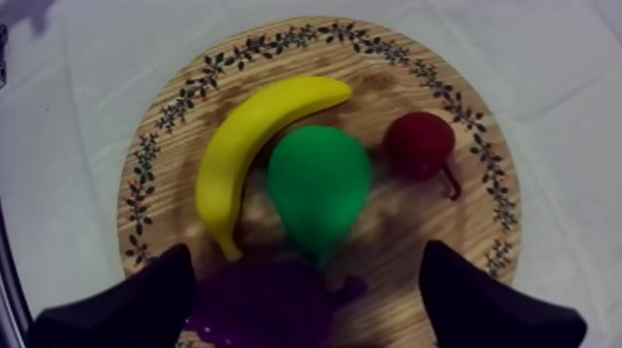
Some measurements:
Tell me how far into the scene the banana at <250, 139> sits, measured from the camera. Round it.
Approximately 23 cm

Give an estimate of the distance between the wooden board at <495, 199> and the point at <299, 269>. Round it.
Approximately 15 cm

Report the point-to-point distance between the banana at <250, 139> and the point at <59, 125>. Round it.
Approximately 20 cm

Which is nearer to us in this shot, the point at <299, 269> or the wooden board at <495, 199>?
The point at <299, 269>

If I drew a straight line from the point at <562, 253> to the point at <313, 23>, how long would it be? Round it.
Approximately 28 cm

